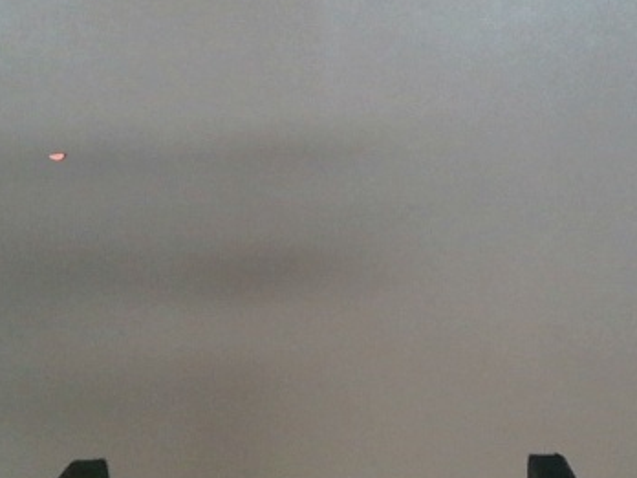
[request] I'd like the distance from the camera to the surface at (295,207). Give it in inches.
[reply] 25.1
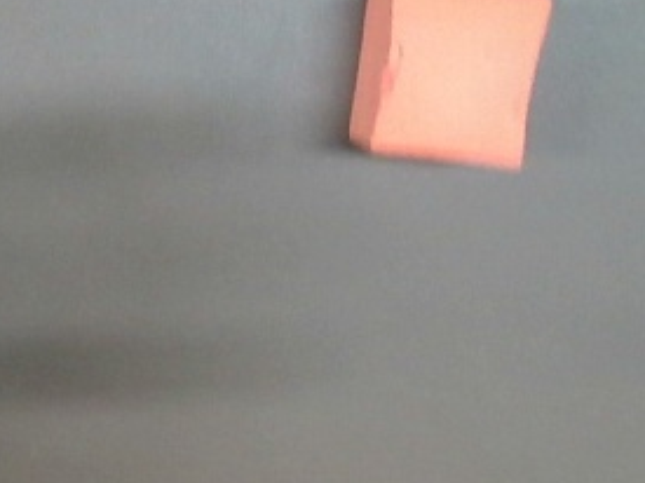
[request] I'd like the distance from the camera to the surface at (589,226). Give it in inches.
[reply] 17.1
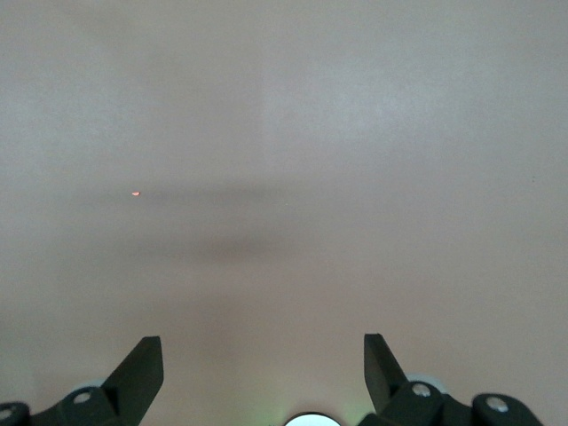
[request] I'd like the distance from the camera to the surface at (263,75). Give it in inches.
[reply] 23.1
